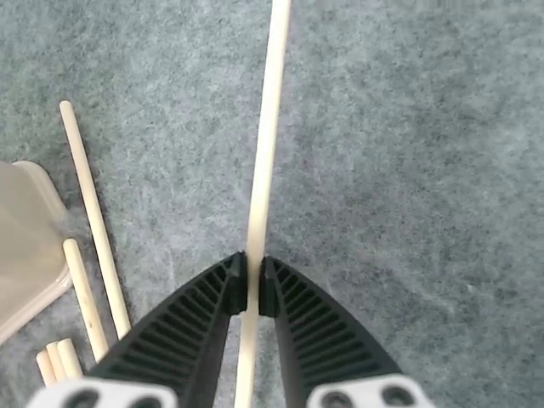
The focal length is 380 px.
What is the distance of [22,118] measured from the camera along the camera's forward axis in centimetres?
20.7

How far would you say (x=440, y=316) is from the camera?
13.5 centimetres

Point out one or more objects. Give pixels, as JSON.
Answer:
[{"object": "clamped chopstick", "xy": [267, 127]}]

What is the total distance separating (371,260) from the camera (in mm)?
145

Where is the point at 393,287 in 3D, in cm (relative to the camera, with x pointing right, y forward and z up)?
(4.2, 14.1, -3.1)

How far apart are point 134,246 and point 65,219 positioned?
42 millimetres

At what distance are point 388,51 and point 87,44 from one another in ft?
0.507

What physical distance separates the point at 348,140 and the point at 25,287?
0.514 feet

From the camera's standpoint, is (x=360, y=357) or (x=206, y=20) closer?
(x=360, y=357)

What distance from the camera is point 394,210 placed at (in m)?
0.147

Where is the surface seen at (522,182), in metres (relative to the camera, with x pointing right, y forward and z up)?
(0.086, 0.137, 0.008)

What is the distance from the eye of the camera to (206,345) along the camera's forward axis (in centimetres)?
9.2

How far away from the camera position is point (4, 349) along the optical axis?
183 millimetres

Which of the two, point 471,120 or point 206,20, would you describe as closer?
point 471,120

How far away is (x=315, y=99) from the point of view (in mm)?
164

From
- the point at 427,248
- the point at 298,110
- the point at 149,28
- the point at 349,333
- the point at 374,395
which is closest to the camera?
the point at 374,395

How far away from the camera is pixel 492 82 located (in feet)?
0.480

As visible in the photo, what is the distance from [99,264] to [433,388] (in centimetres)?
14.8
